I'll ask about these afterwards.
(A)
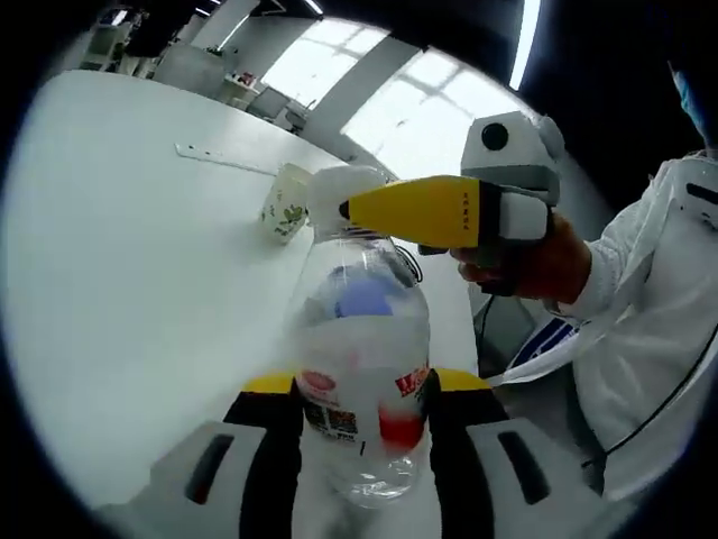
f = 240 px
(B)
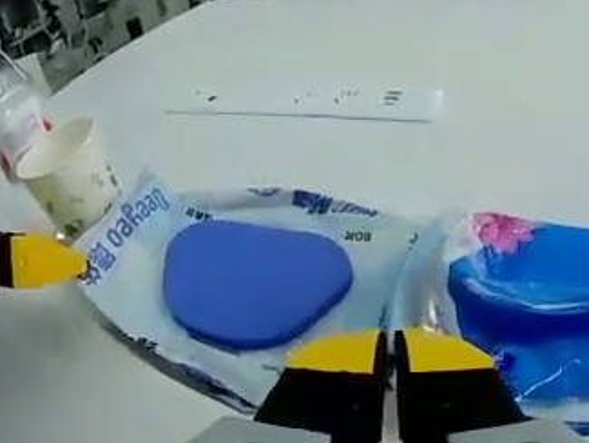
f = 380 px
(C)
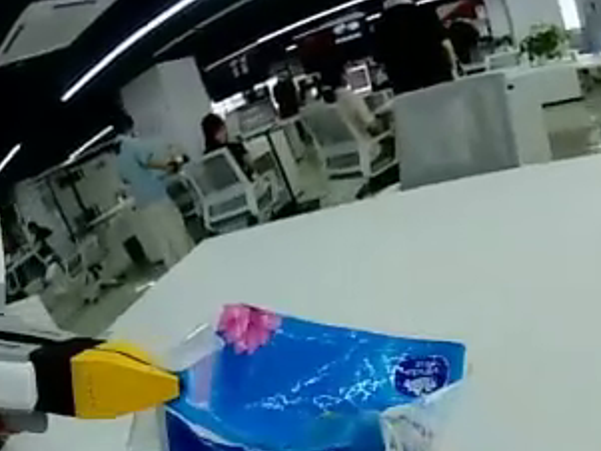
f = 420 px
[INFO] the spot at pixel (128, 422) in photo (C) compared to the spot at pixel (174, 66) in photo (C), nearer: the spot at pixel (128, 422) in photo (C)
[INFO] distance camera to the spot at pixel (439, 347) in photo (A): 363 mm
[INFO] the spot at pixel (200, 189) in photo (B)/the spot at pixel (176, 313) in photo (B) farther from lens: the spot at pixel (200, 189) in photo (B)
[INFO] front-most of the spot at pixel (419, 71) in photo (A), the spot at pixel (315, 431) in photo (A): the spot at pixel (315, 431) in photo (A)
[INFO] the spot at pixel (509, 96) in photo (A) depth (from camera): 1828 mm
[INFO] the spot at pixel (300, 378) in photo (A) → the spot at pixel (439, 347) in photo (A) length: 324 mm
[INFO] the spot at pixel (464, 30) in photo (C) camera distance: 4987 mm
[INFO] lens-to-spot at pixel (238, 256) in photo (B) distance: 205 mm
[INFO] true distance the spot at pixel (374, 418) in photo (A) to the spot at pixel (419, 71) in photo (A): 3330 mm
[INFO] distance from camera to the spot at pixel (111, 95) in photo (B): 521 mm
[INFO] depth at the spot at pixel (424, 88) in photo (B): 311 mm
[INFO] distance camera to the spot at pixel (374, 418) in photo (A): 76 mm
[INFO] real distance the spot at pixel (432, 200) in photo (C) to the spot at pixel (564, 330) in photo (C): 505 mm
